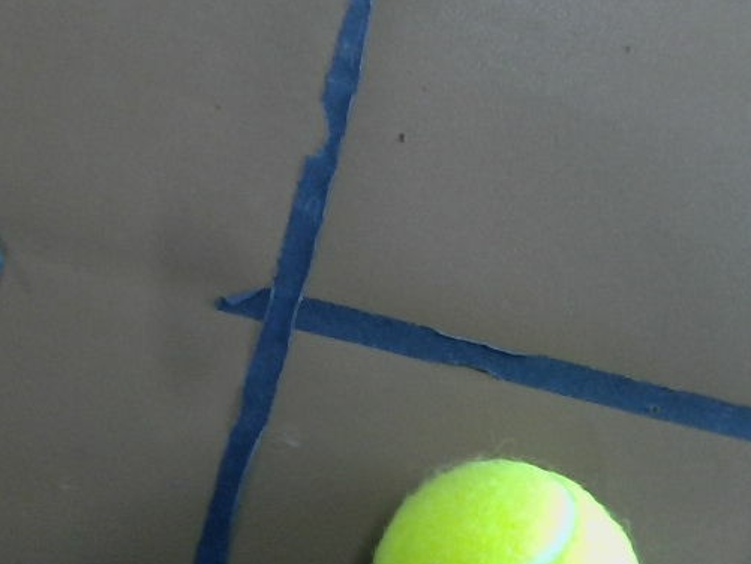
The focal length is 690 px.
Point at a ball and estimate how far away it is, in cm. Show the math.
Location: (495, 522)
Opposite edges: (390, 522), (616, 522)
Span in pixels = 616 − 390 = 226 px
True span ≈ 5.5 cm
Depth = focal length × true span ÷ span in pixels = 690 × 5.5 ÷ 226 = 16.8 cm
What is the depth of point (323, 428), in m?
0.202
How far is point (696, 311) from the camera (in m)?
0.209
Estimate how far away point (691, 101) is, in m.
0.212
